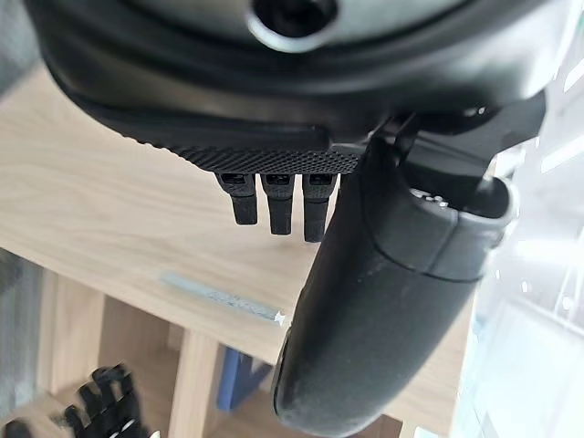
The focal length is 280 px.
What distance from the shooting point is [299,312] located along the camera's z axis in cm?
7.5

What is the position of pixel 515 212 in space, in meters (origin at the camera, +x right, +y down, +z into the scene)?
(0.040, -0.003, 0.053)

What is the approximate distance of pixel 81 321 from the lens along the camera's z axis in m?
0.69

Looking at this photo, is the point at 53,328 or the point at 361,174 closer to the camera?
the point at 361,174

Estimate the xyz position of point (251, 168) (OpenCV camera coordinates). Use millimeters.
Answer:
(-19, -21, 95)

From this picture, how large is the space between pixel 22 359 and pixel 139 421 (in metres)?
0.56

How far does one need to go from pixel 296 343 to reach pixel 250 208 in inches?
4.50

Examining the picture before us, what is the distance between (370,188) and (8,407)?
3.136ft

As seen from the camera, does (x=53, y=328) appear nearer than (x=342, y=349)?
No

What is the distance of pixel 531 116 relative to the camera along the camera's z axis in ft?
0.15

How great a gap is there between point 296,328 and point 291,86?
0.06 m

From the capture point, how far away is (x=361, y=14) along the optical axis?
0.121 ft

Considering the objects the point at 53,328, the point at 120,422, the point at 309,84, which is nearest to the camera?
the point at 309,84

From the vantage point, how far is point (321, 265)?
0.220 feet

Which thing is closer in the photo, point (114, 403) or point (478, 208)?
point (478, 208)

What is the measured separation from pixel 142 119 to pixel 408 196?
0.05m

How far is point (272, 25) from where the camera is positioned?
0.127ft

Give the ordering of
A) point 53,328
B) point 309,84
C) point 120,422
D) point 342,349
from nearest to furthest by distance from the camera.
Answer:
point 309,84 < point 342,349 < point 120,422 < point 53,328

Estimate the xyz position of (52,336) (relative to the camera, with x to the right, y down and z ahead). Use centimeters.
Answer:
(-59.2, 24.7, 64.5)

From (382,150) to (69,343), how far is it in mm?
910

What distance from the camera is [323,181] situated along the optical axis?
12.1 cm

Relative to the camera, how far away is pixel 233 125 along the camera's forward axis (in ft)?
0.17

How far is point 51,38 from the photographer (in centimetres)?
4.1
